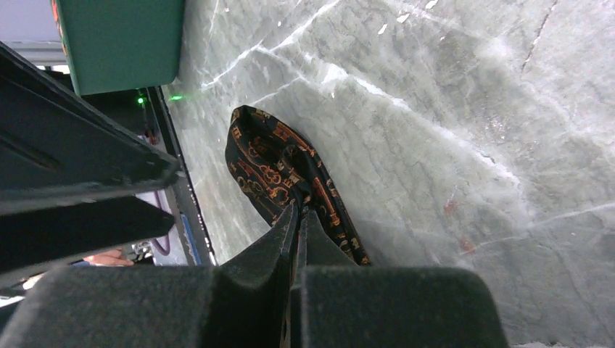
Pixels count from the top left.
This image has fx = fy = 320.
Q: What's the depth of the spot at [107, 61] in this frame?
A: 10.0 in
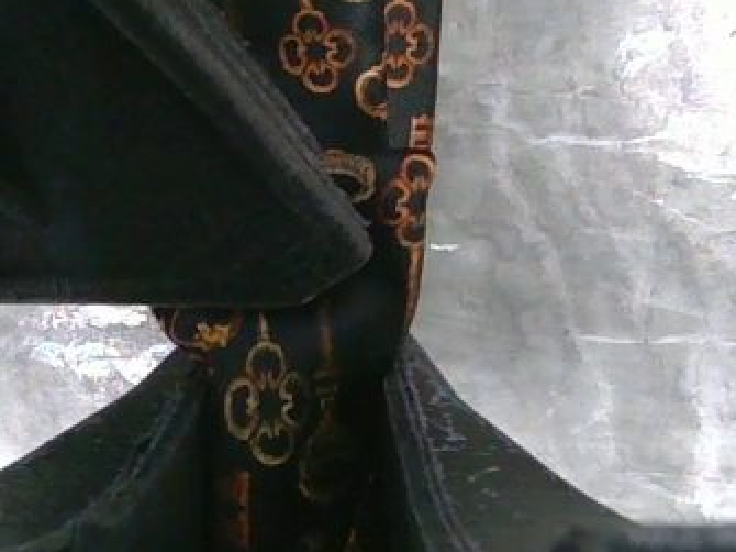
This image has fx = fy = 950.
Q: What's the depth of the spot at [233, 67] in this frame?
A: 3.7 in
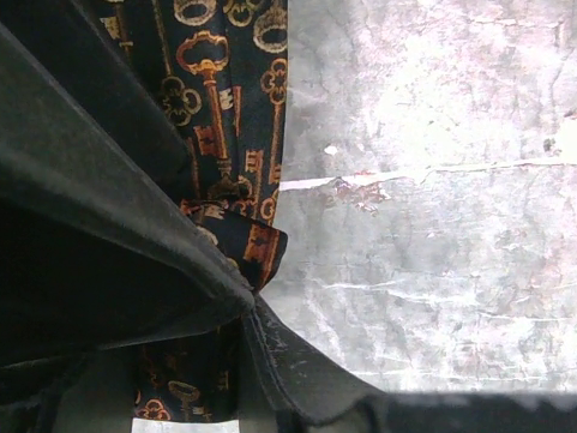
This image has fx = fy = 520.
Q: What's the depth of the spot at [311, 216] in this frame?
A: 5.7 in
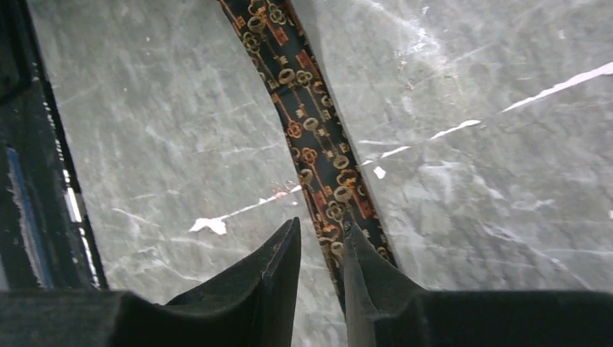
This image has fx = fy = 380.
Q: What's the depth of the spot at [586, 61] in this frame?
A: 7.1 in
